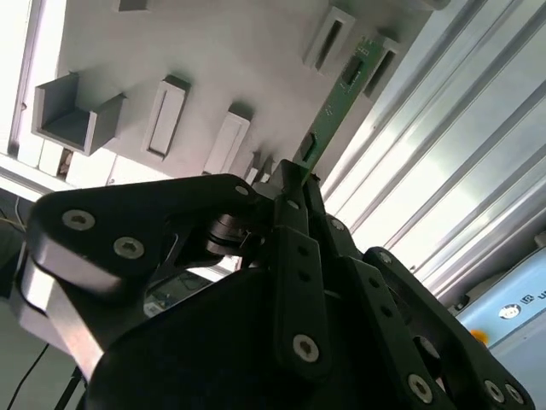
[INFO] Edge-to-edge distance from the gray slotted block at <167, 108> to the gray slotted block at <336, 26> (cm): 8
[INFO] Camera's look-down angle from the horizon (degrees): 58
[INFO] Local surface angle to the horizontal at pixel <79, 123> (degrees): 82
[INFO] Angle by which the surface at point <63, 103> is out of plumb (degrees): 4
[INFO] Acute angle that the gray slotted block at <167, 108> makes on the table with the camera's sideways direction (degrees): 65
